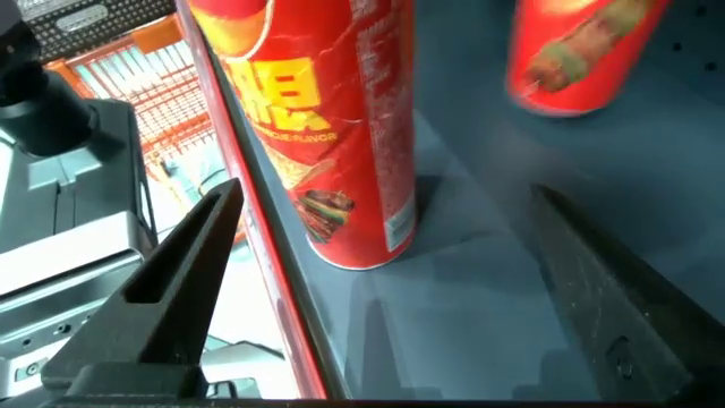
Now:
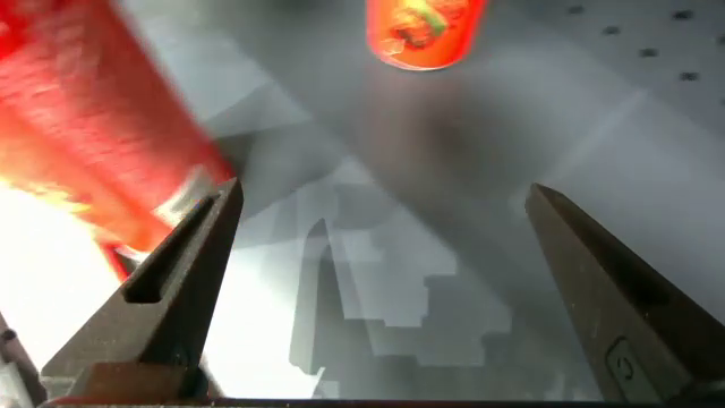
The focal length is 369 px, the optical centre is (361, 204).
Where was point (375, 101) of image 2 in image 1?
[502, 133]
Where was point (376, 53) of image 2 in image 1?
[510, 92]
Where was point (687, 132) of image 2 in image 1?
out of view
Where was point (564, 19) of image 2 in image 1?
out of view
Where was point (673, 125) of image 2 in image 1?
out of view
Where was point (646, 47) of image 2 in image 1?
out of view
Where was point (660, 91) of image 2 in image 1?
out of view
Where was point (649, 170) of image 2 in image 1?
out of view
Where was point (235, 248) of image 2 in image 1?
hidden
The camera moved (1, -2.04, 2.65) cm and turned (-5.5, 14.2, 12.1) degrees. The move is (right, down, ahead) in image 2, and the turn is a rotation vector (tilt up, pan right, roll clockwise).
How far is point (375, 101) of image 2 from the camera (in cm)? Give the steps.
Match in image 1: (502, 133)
Lens distortion: small
Without the rotation = (502, 133) rotated by (5.5, -14.2, -12.1) degrees = (387, 83)
Parallax in y = 83 - 101 = -18 px
Pixels from centre = 83 - 204 = -121 px
Depth = (focal length · move down - pixels from centre · move ahead) / parallax = (369 · (-2.04) - (-121) · 2.65) / (-18) = (-752.76 - (-320.65)) / (-18) = -432.11 / (-18) = 24.0 cm
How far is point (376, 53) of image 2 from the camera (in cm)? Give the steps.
Match in image 1: (510, 92)
Lens distortion: small
Without the rotation = (510, 92) rotated by (5.5, -14.2, -12.1) degrees = (386, 41)
Parallax in y = 41 - 53 = -12 px
Pixels from centre = 41 - 204 = -163 px
Depth = (focal length · move down - pixels from centre · move ahead) / parallax = (369 · (-2.04) - (-163) · 2.65) / (-12) = (-752.76 - (-431.95)) / (-12) = -320.81 / (-12) = 26.7 cm
